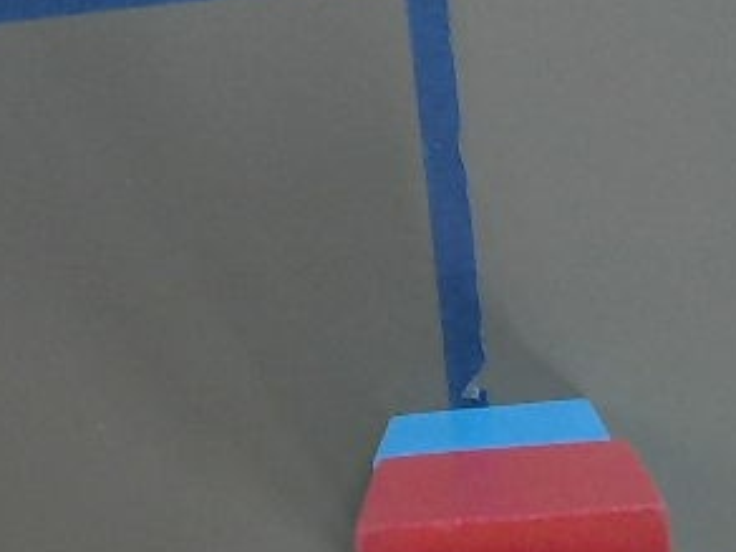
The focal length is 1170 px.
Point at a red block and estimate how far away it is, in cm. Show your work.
Position in the image: (578, 507)
Endpoints: (359, 526), (663, 503)
Size in pixels = sqrt((663 - 359)^2 + (526 - 503)^2) = 305 px
Physical size ≈ 4.9 cm
Depth = focal length * physical size / size in pixels = 1170 * 4.9 / 305 = 18.8 cm
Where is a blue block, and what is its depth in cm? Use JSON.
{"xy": [550, 422], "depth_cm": 25.6}
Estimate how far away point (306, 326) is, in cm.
28.2
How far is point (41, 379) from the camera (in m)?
0.283
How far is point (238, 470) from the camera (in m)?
0.283
